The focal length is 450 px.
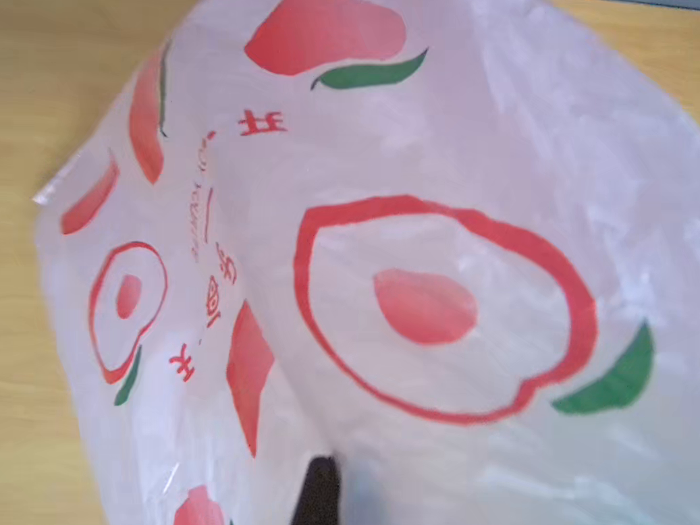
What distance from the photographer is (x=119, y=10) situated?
38.9cm

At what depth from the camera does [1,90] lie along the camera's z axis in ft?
1.183

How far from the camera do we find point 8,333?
34.1 centimetres

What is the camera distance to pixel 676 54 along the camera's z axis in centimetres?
51.7

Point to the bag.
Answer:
(438, 164)
